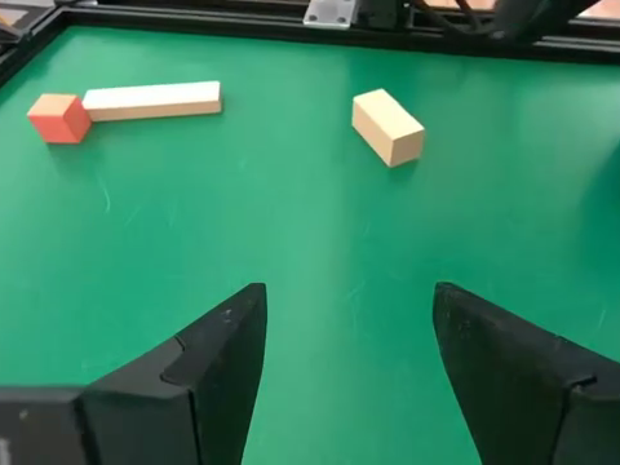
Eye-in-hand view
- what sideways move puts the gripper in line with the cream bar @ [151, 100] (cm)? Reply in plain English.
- The side offset from the fingertips to the cream bar @ [151, 100] works out to 15.3 cm to the left.
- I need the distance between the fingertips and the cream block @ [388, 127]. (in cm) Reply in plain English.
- The cream block @ [388, 127] lies roughly 23.6 cm from the fingertips.
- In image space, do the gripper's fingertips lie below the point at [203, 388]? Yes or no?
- No.
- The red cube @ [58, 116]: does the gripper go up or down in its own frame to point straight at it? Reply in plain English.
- For pointing at the red cube @ [58, 116], the required vertical shift in the tool frame is up.
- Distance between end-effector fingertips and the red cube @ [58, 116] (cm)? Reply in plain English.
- The distance from the fingertips to the red cube @ [58, 116] is 33.0 cm.
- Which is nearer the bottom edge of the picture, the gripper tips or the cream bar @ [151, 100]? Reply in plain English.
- The gripper tips are closer to the bottom edge than the cream bar @ [151, 100].
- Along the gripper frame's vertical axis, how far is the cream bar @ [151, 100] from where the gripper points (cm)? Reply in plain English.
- In the gripper frame, the vertical correction needed to align with the cream bar @ [151, 100] is 4.3 cm up.
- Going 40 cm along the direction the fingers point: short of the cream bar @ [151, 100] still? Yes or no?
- no
